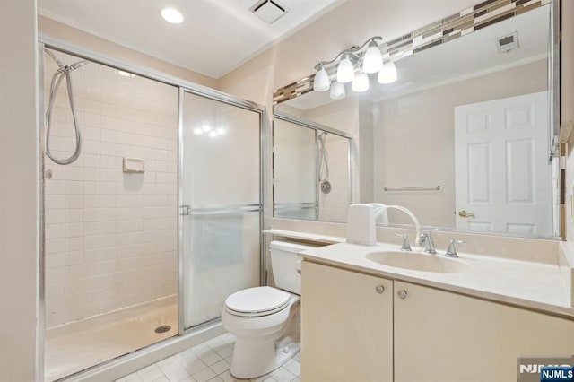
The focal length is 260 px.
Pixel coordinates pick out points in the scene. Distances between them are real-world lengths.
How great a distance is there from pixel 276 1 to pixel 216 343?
8.06ft

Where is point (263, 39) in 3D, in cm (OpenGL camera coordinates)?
(-20, 130, -223)

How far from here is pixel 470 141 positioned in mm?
1304

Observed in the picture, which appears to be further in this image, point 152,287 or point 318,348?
point 152,287

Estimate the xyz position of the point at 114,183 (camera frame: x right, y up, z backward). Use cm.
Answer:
(-152, 7, -230)

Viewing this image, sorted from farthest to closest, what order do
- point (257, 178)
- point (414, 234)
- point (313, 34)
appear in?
point (257, 178) > point (313, 34) > point (414, 234)

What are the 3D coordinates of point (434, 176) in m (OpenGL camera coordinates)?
(0.80, 0.08, -1.42)

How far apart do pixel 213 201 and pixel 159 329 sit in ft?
3.66

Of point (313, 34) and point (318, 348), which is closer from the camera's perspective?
point (318, 348)

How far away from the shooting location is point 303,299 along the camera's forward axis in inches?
50.2

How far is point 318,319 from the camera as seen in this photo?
1201 millimetres

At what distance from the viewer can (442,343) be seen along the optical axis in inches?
33.9

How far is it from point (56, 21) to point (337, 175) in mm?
2374

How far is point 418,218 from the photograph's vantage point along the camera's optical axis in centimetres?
146

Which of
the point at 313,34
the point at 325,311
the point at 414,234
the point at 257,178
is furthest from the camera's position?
the point at 257,178

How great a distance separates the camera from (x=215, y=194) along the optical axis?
2049 mm

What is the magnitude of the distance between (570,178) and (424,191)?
0.62 metres

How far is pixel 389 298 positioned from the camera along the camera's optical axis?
0.99m

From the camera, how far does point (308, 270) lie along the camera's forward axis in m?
1.26

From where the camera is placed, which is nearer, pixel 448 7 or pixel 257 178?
pixel 448 7

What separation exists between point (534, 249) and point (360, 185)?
873 millimetres

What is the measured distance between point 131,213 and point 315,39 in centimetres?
216

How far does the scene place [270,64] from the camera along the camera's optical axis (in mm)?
2295
